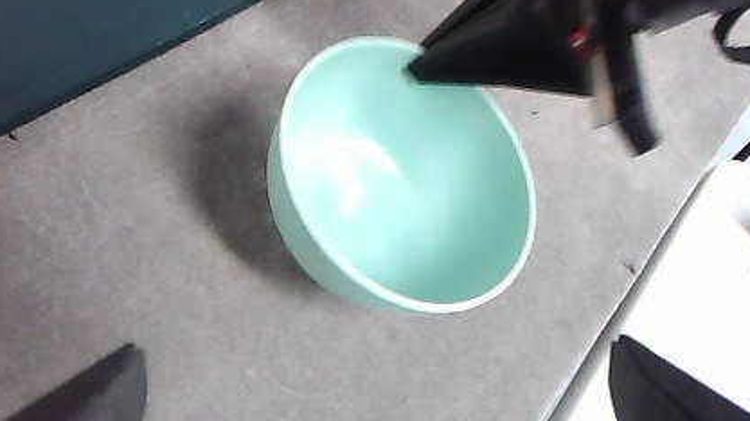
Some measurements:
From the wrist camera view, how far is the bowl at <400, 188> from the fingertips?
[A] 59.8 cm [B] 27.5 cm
B
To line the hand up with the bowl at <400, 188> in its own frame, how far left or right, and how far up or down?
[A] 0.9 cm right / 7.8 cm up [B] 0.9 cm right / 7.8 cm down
B
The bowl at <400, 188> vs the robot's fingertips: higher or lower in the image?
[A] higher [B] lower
A
